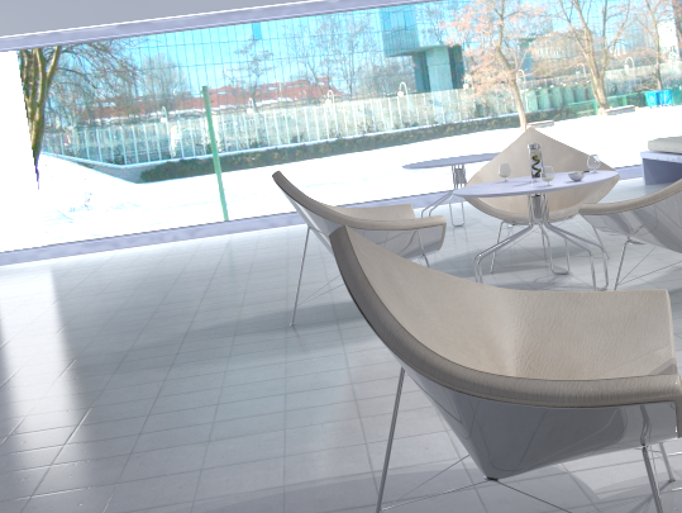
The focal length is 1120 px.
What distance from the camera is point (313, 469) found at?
130 inches

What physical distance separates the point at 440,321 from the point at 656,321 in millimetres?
543

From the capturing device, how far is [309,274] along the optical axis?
7176 mm

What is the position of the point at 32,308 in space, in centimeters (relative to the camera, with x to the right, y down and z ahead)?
(-196, 33, 736)

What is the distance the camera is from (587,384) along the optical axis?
203 cm

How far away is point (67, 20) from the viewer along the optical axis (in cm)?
997

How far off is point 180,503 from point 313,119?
29.6ft

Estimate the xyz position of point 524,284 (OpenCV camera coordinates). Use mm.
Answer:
(948, 144, 5757)

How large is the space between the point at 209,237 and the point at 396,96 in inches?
112

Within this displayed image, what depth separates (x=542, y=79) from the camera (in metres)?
12.0

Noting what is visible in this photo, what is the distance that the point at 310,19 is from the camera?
11.8 metres

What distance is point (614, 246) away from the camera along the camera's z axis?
21.6 feet

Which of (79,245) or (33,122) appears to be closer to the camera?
(79,245)

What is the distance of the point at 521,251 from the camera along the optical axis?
6890mm

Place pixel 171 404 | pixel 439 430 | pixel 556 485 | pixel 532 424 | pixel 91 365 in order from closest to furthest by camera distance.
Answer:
1. pixel 532 424
2. pixel 556 485
3. pixel 439 430
4. pixel 171 404
5. pixel 91 365

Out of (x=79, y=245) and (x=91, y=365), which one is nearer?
(x=91, y=365)

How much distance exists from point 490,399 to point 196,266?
6406 millimetres

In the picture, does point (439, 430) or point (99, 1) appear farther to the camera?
point (99, 1)

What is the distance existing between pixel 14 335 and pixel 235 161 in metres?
5.77

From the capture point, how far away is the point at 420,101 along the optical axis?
471 inches

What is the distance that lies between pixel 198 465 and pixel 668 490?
1.46 meters

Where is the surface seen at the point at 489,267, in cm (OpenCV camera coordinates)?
(85, 7, 644)

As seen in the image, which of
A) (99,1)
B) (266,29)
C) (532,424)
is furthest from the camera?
(266,29)
